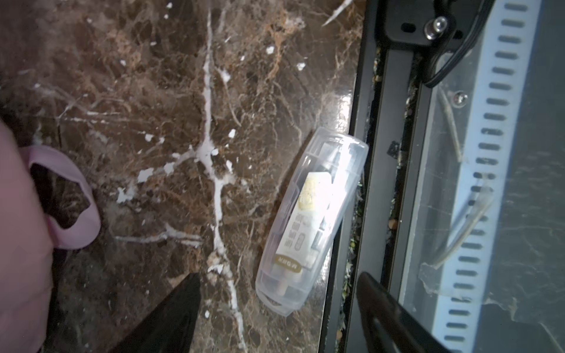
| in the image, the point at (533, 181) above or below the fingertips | above |
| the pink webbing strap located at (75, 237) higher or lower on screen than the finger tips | higher |
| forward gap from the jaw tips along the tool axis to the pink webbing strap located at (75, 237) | 0.048 metres |
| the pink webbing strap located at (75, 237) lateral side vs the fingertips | left |
